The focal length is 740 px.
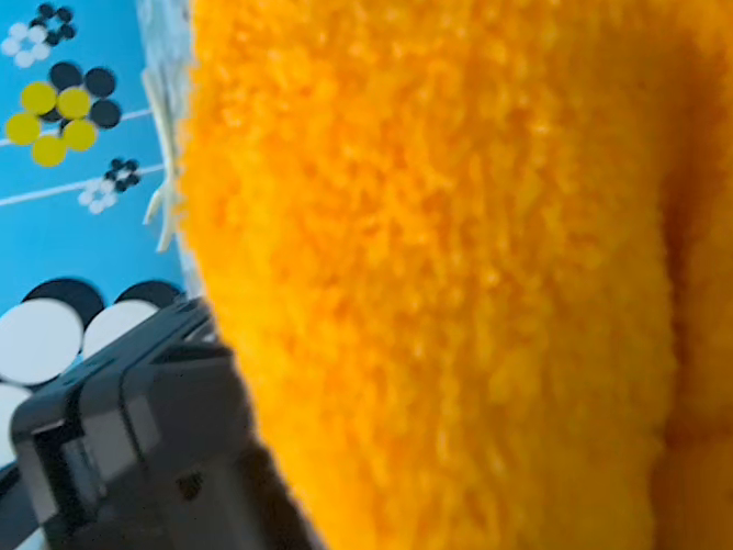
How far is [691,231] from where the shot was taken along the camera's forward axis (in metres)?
0.06

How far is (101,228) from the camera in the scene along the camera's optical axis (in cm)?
77.0

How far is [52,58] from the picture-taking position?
70.8cm

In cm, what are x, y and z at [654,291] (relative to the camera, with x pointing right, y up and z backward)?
(2.3, -0.1, -5.7)

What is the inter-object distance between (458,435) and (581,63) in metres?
0.03

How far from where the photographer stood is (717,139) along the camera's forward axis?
0.183 feet

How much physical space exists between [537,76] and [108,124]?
2.442 ft

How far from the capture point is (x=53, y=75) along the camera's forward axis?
2.336 feet

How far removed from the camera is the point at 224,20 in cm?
6.6

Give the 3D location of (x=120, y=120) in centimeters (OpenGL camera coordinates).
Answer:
(-23.3, 14.6, -74.4)

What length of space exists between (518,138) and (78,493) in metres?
0.15

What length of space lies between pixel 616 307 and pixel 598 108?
0.58 inches

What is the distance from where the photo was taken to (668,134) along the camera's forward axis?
0.06m

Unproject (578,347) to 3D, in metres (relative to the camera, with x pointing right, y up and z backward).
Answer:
(0.017, -0.005, -0.057)

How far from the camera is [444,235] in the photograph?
5.7 cm

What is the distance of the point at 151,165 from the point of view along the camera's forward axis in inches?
30.17
